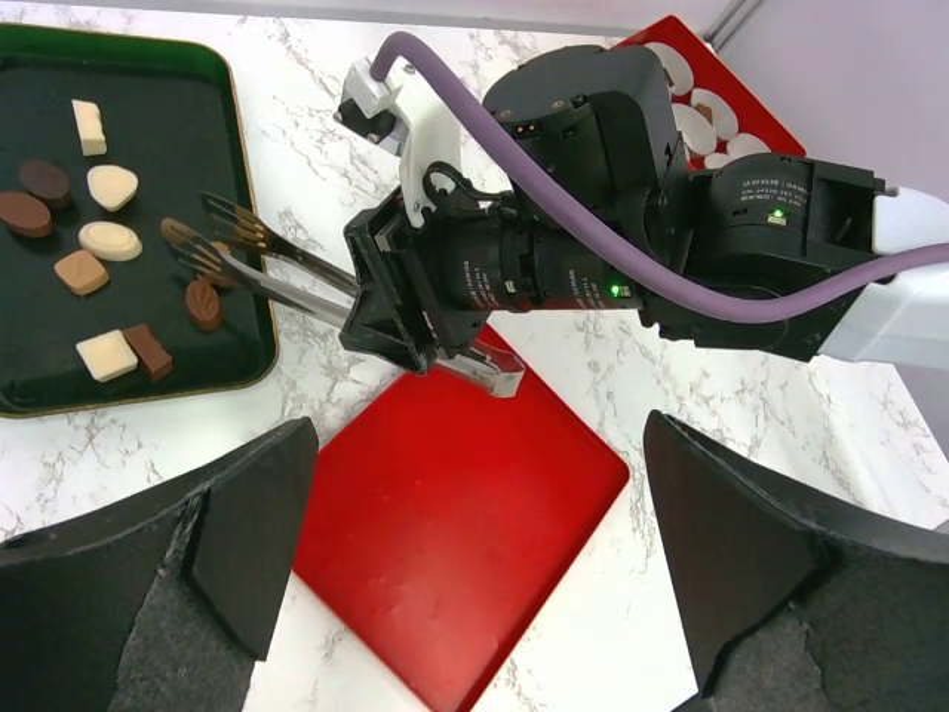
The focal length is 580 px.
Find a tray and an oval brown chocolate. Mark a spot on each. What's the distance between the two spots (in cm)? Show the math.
Tray: pixel (163, 95), depth ~ 48.4 cm
Oval brown chocolate: pixel (45, 178), depth ~ 40.4 cm
Difference across the image ~ 10.3 cm
Depth difference = 48.4 - 40.4 = 8.0 cm
Straight-line distance = sqrt(difference across the image**2 + depth difference**2) = sqrt(10.3**2 + 8.0**2) = 13.0 cm
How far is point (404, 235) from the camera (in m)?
0.291
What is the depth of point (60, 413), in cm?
35.9
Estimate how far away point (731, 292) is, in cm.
23.5
